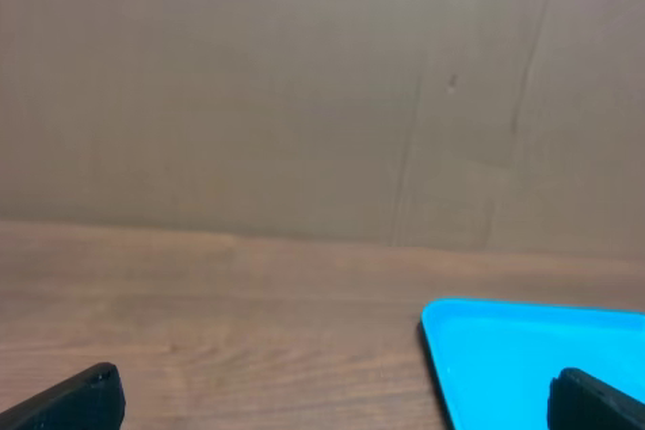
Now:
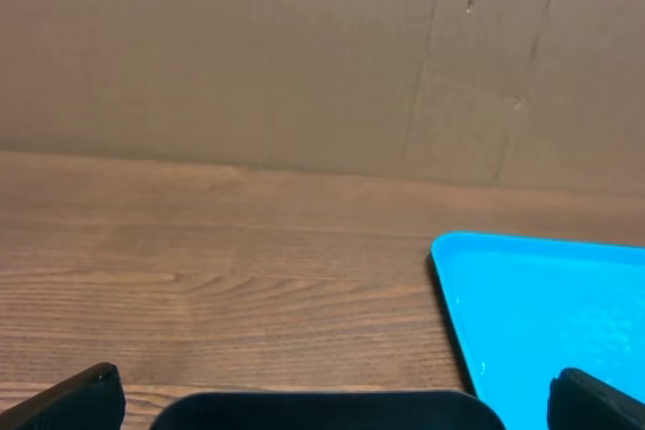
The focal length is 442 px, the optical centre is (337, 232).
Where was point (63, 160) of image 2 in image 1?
[64, 229]
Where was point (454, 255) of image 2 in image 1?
[445, 322]
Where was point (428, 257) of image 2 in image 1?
[419, 324]
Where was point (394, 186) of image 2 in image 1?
[386, 252]
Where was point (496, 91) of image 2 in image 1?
[480, 162]
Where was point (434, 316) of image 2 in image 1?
[425, 387]
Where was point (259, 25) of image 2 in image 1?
[256, 104]
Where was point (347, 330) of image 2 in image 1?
[340, 402]
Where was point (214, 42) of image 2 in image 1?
[214, 119]
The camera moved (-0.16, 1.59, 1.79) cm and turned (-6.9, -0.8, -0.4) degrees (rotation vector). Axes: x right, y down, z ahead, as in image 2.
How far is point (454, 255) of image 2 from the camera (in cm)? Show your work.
Same point in image 1: (445, 322)
Lens distortion: small
With the camera's turn undone = (445, 322) rotated by (6.9, 0.8, 0.4) degrees = (449, 269)
Shift in y = 269 - 255 = 14 px
Pixels from centre = 269 - 232 = 37 px
Depth = (focal length * move down - pixels from centre * move ahead) / shift = (442 * 1.59 - 37 * 1.79) / 14 = (702.78 - 66.23) / 14 = 636.55 / 14 = 45.5 cm
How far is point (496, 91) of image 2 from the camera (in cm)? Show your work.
Same point in image 1: (480, 162)
Lens distortion: small
With the camera's turn undone = (480, 162) rotated by (6.9, 0.8, 0.4) degrees = (492, 107)
Shift in y = 107 - 91 = 16 px
Pixels from centre = 107 - 232 = -125 px
Depth = (focal length * move down - pixels from centre * move ahead) / shift = (442 * 1.59 - (-125) * 1.79) / 16 = (702.78 - (-223.75)) / 16 = 926.53 / 16 = 57.9 cm
